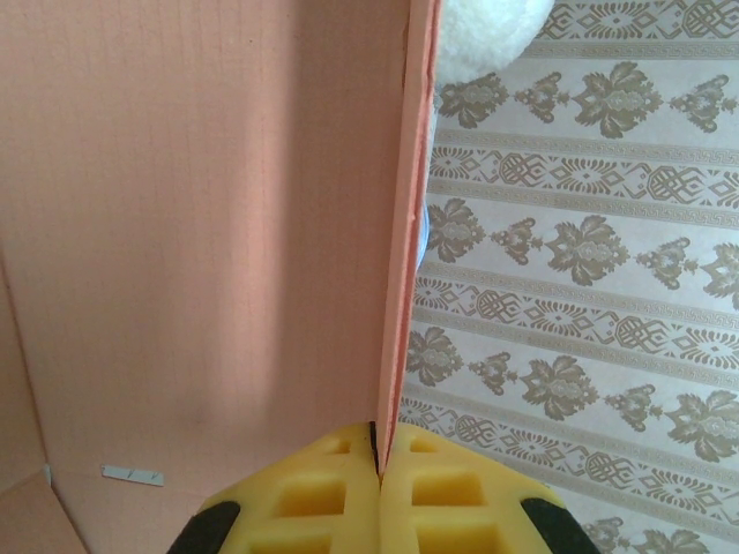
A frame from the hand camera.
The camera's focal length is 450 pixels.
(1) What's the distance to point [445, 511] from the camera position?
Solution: about 6.2cm
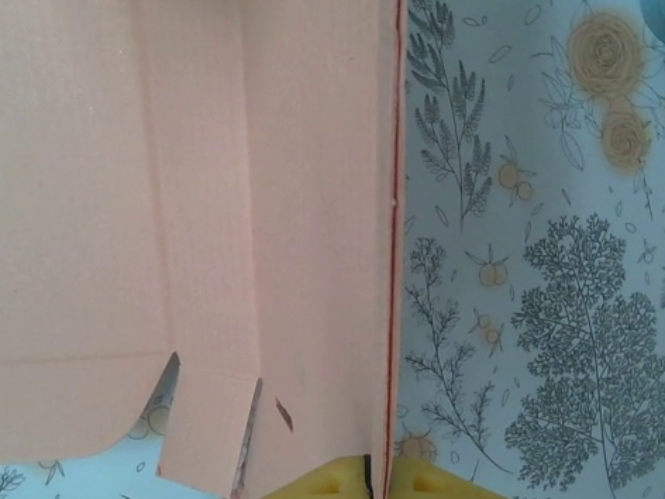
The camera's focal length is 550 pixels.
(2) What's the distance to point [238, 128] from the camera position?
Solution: about 19.9cm
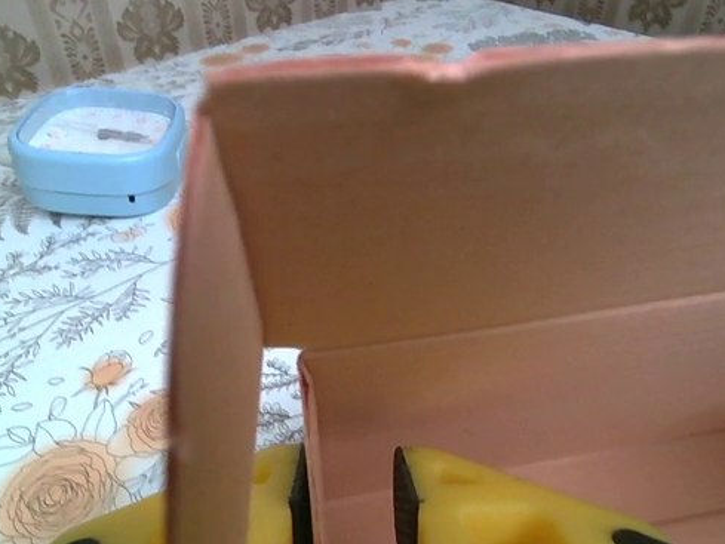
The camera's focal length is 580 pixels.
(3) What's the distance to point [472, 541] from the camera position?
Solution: about 6.8cm
